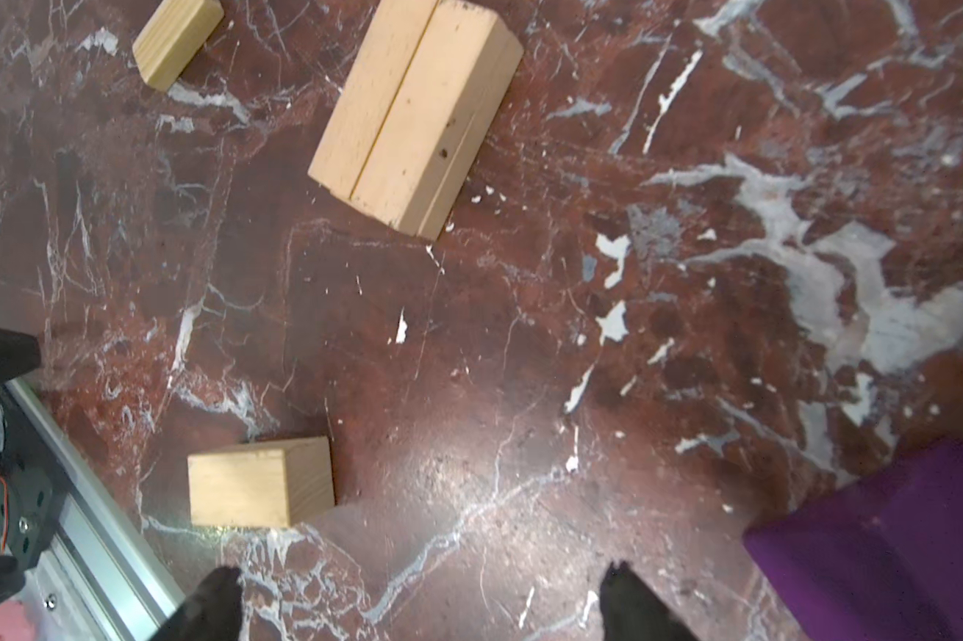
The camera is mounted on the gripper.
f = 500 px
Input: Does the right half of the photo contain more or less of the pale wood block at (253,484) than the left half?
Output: less
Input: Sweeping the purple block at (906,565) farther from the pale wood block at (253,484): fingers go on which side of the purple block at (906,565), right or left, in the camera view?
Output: left
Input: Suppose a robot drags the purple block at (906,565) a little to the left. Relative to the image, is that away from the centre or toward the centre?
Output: toward the centre
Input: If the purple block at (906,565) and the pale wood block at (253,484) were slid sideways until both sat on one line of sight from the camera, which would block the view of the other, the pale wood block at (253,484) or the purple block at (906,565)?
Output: the purple block
